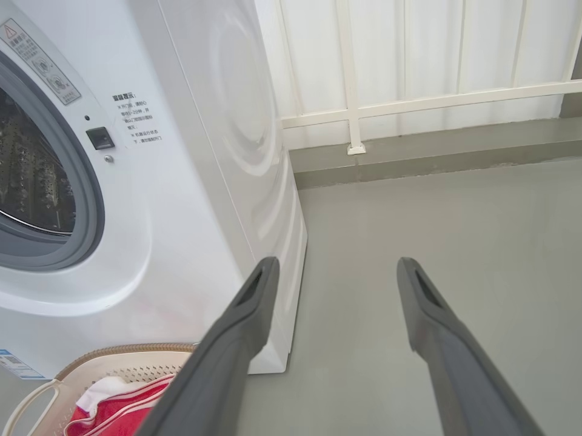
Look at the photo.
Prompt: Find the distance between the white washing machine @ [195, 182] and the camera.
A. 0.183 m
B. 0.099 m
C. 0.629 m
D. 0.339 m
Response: D

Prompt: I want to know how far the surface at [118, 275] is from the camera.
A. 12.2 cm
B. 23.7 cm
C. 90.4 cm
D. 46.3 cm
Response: D

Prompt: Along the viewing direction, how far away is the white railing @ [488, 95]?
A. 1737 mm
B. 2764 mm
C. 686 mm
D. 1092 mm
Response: D

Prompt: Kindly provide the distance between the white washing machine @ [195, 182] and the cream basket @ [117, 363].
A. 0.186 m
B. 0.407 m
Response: B

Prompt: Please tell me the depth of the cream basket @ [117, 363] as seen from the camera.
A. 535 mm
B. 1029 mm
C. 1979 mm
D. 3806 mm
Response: A

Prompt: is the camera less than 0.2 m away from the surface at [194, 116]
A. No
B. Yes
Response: A

